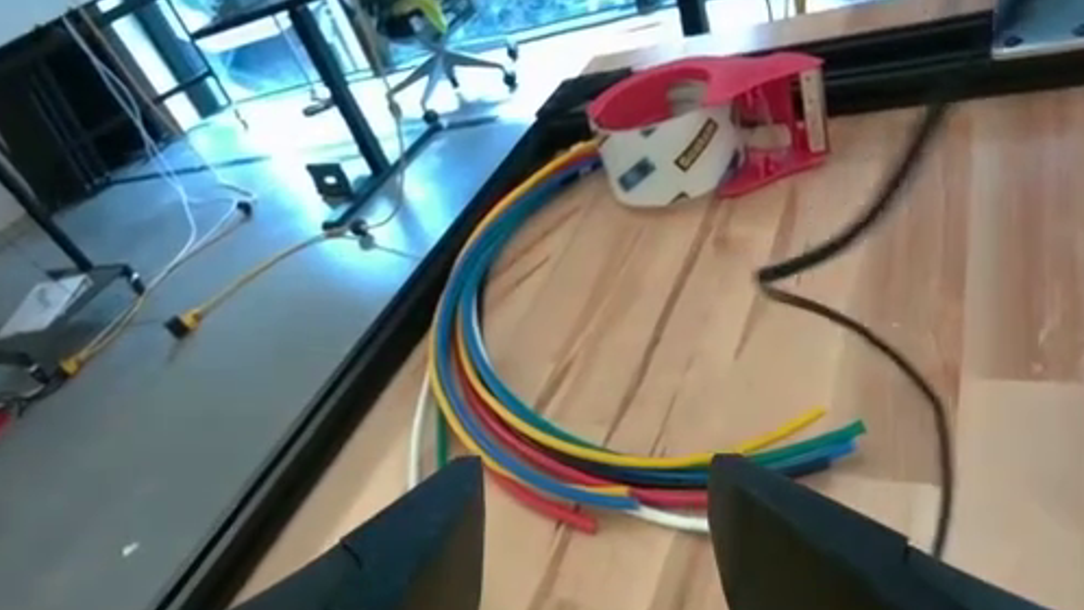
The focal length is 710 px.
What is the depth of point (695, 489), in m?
0.264
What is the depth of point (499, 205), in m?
0.453
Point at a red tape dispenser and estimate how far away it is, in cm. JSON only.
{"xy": [712, 120], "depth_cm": 39.0}
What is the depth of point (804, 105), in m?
0.385
